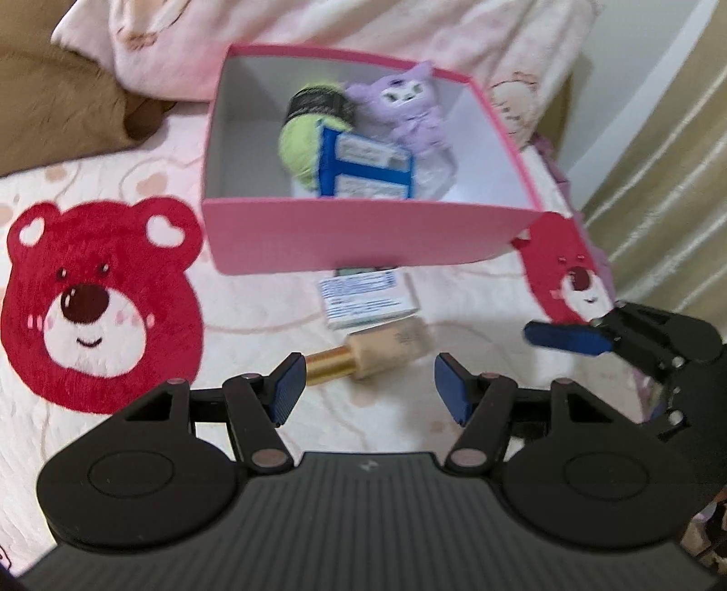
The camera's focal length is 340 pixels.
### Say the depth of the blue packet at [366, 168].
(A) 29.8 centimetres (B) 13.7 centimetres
A

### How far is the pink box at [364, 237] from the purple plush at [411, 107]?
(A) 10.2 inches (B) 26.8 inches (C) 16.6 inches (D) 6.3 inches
D

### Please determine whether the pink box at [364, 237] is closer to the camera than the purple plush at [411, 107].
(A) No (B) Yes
B

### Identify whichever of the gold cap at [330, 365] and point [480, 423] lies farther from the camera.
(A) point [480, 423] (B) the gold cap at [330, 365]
B

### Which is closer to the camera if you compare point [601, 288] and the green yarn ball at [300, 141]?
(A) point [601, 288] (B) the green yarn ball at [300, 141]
B

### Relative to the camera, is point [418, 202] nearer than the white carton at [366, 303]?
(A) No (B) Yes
B

